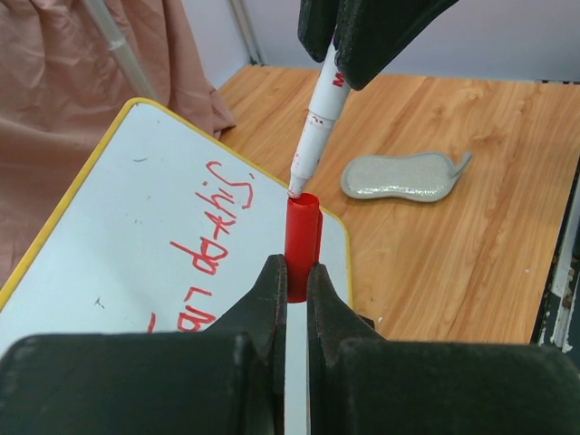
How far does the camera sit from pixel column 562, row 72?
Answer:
65.8 cm
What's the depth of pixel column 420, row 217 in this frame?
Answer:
49.2 cm
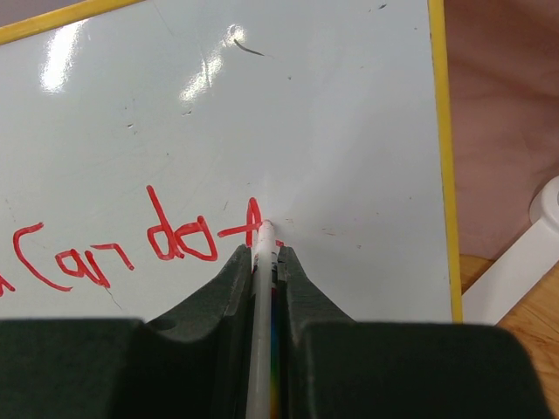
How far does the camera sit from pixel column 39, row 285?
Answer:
20.8 cm
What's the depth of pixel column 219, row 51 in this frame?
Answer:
15.6 cm
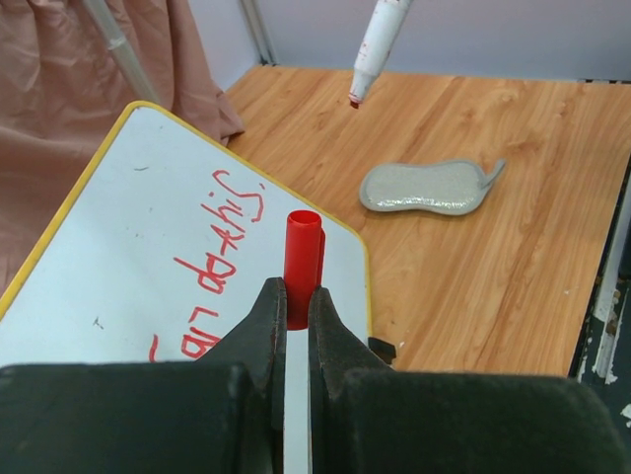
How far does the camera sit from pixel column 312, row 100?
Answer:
77.5 cm
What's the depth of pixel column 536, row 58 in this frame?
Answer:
70.6 cm
